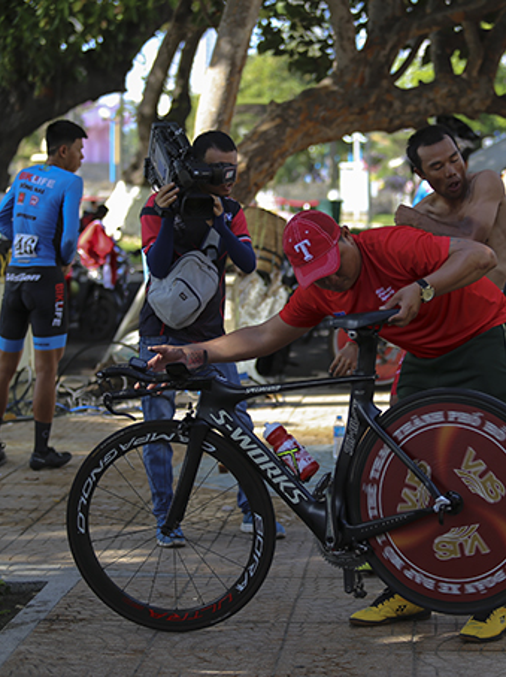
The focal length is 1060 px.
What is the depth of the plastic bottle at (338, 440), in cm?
674.2
